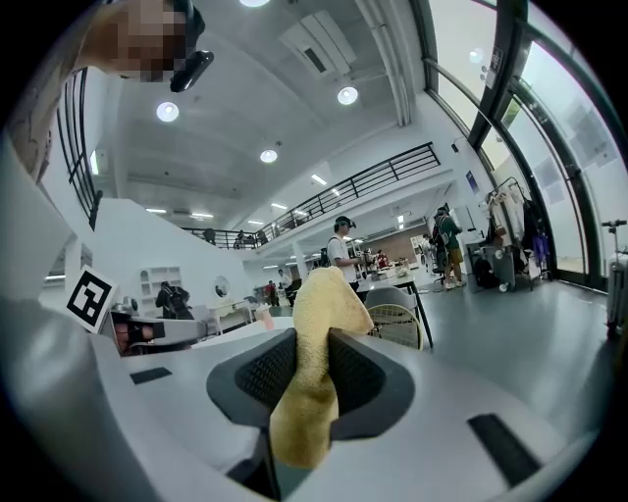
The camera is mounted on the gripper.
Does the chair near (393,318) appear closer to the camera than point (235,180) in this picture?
yes
